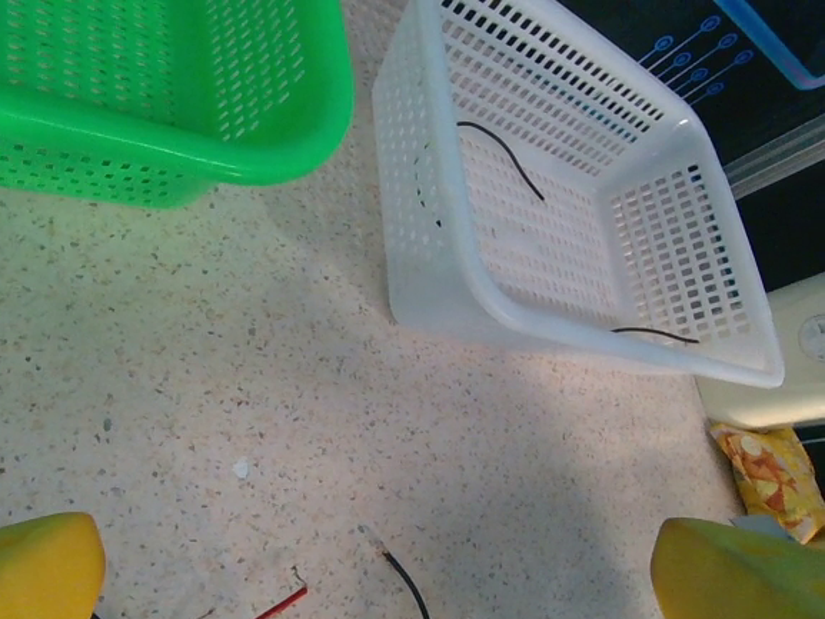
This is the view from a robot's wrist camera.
Input: How far laterally do the gripper fingers have to travel to be aligned with the bright green plastic basket near (86, 75)?
[a] 6 inches left [b] 6 inches right
Output: [a] 6 inches left
Input: How far is the bright green plastic basket near (86, 75) beyond where the jaws currently end, along the gripper axis?
[a] 6 inches [b] 9 inches
Output: [b] 9 inches
